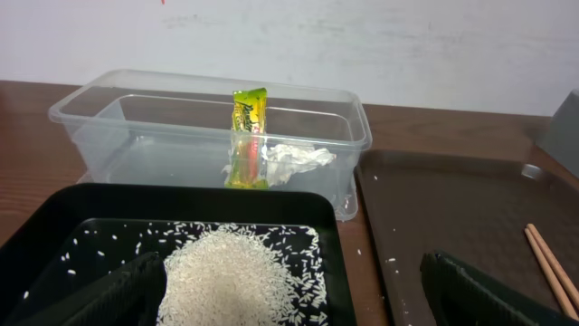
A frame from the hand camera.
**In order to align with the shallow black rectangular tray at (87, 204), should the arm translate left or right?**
left

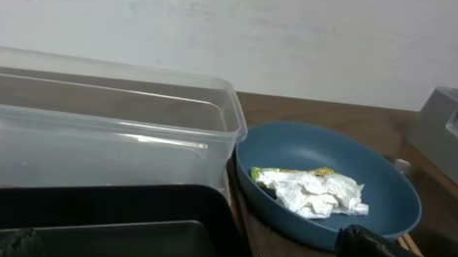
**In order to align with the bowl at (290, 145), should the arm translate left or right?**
right

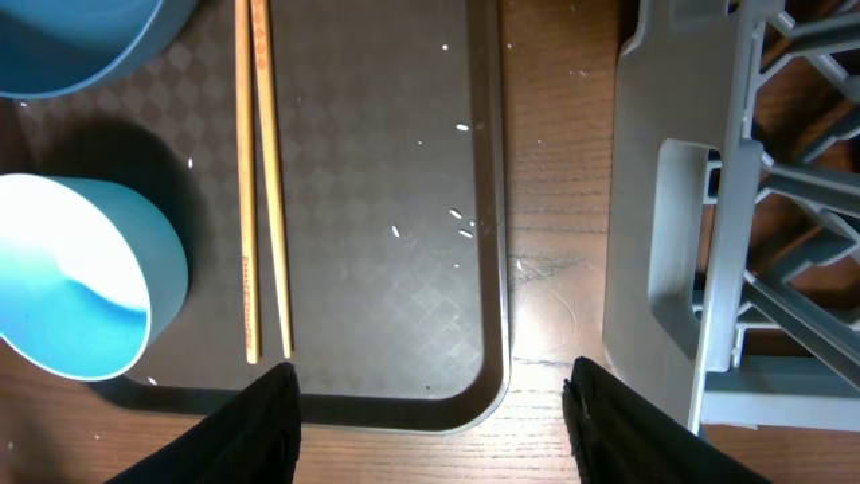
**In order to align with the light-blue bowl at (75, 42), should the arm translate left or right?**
left

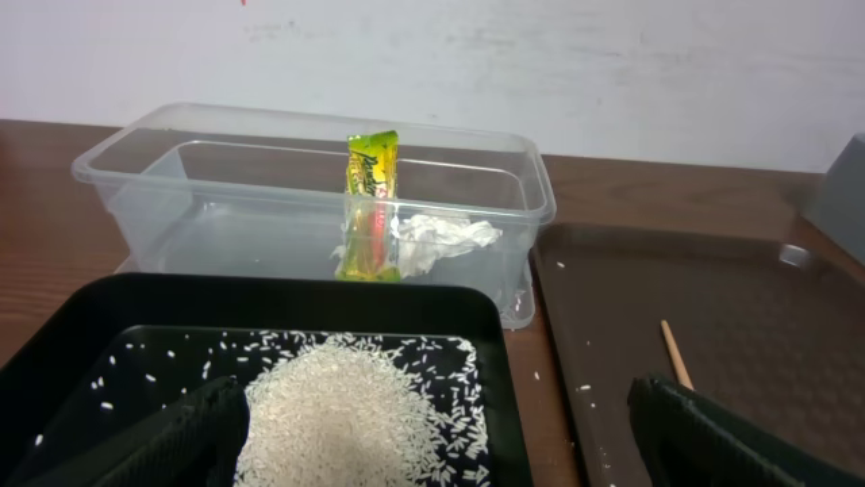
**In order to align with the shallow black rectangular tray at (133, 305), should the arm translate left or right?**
left

